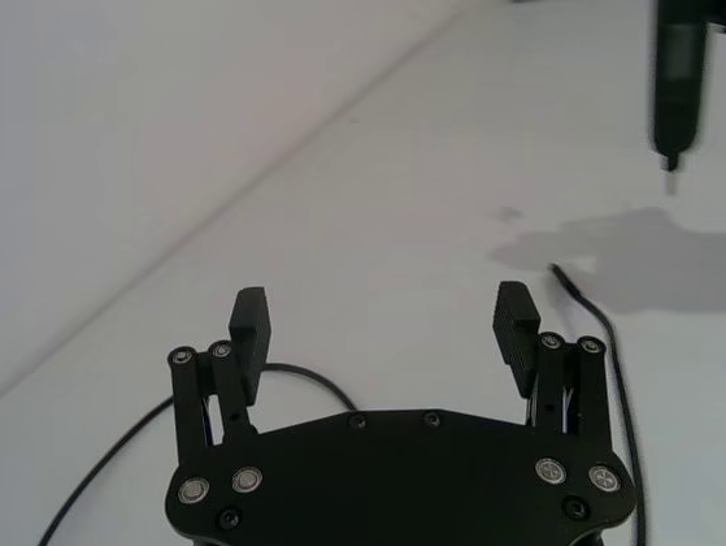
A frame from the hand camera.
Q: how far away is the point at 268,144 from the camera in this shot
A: 64.3 centimetres
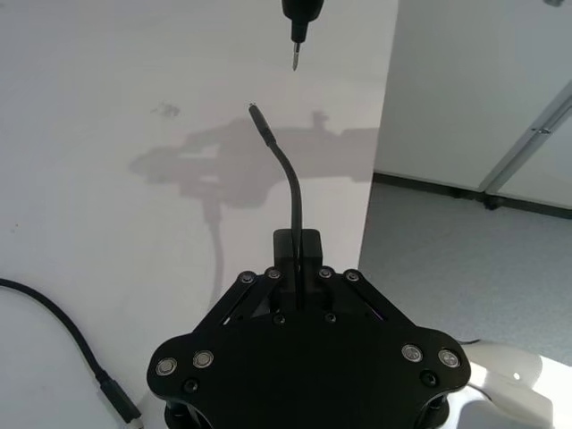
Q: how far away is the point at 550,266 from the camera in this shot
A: 120.1 centimetres
